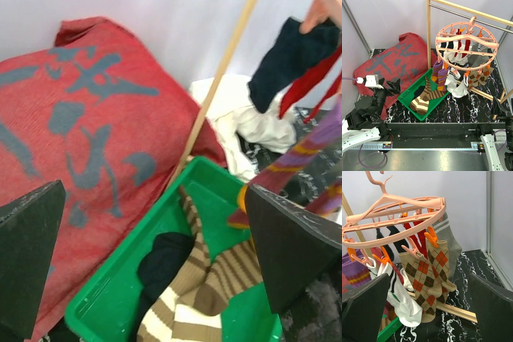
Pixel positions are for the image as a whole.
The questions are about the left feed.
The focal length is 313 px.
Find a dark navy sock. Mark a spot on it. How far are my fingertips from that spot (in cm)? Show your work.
Where the fingertips would meet: at (155, 193), depth ≈ 14.9 cm
Dark navy sock: at (163, 262), depth ≈ 48.7 cm
Forward = object depth − fingertip depth = 48.7 − 14.9 = 33.8 cm
Right of the fingertips ≈ 0.7 cm
Down from the fingertips ≈ 15.2 cm
Distance = √(forward² + right² + down²) = √(33.8² + 0.7² + 15.2²) = 37.1 cm
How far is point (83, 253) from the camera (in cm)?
43.7
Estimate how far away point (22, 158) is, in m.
0.382
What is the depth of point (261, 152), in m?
0.759
